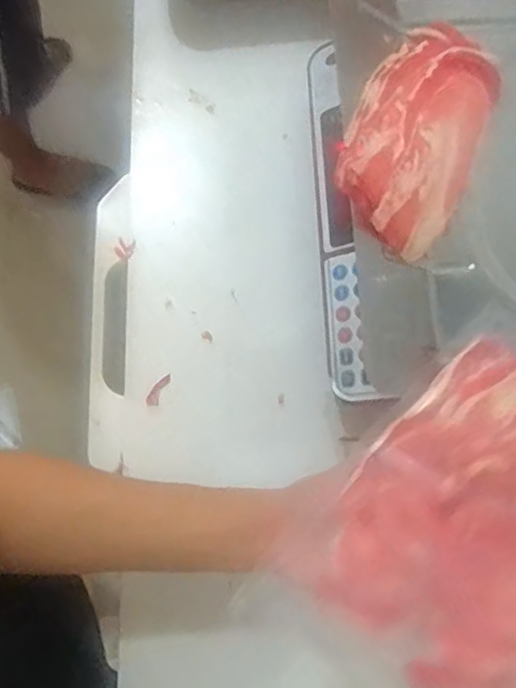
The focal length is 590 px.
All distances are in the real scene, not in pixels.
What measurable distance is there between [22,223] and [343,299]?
1549mm

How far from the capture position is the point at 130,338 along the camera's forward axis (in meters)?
0.55

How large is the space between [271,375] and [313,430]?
0.206ft

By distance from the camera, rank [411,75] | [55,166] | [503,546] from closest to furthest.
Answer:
[503,546], [411,75], [55,166]

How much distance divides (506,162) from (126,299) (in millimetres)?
349

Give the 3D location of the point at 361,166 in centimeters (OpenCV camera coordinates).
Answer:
(7.0, -12.5, 41.9)

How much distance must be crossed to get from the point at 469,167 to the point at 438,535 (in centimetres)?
28.4

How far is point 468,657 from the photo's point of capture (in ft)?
1.15

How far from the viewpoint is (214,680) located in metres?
0.50

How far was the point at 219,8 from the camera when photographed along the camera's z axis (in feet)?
1.97

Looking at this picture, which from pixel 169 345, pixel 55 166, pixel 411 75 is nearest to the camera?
pixel 411 75

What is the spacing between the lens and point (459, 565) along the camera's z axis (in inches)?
14.90

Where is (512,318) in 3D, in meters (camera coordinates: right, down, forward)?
(0.192, -0.020, 0.474)

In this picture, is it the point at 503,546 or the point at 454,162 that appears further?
the point at 454,162

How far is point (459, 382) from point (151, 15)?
485 mm

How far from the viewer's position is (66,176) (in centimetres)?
172.0

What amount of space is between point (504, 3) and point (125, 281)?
41.6cm

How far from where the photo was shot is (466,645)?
1.161 feet

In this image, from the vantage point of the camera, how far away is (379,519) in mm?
403

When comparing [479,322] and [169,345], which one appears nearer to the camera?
[479,322]

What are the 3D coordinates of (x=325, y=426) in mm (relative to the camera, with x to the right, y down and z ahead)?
(58, 75, 546)

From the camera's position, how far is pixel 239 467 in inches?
21.53

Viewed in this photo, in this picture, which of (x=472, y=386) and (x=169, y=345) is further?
(x=169, y=345)
